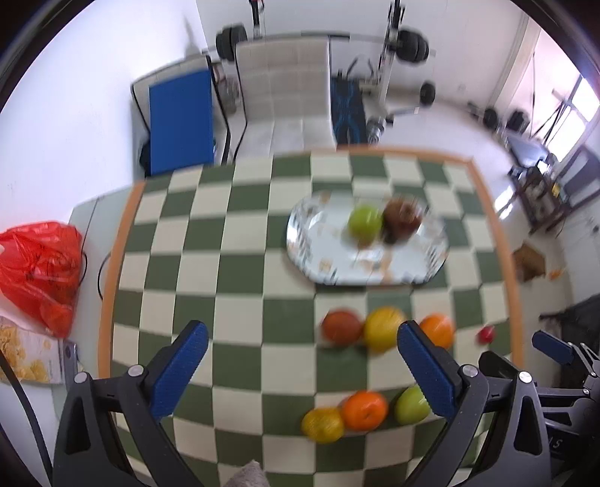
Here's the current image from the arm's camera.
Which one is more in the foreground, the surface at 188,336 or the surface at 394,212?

In this photo, of the surface at 188,336 and the surface at 394,212, the one closer to the camera is the surface at 188,336.

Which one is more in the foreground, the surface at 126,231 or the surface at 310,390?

In this photo, of the surface at 126,231 and the surface at 310,390, the one closer to the camera is the surface at 310,390.

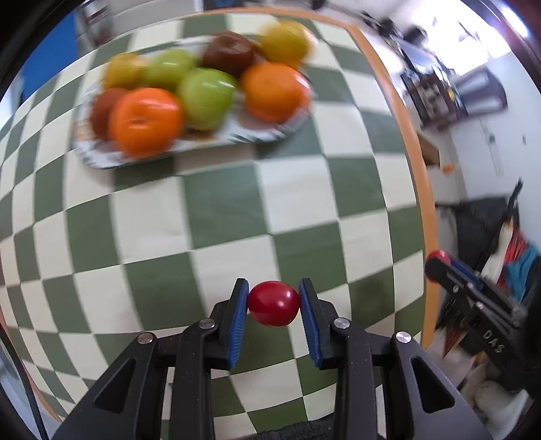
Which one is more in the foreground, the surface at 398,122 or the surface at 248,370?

In this photo, of the surface at 398,122 and the surface at 248,370, the one closer to the camera is the surface at 248,370.

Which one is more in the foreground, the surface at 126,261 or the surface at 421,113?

In this photo, of the surface at 126,261 and the surface at 421,113, the one closer to the camera is the surface at 126,261.

